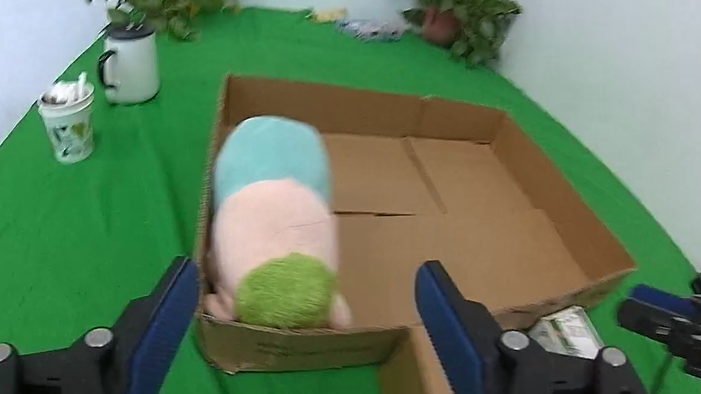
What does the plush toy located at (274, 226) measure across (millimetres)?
86
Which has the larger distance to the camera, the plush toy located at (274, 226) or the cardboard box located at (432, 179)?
cardboard box
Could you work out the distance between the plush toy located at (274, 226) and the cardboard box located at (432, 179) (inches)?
12.4
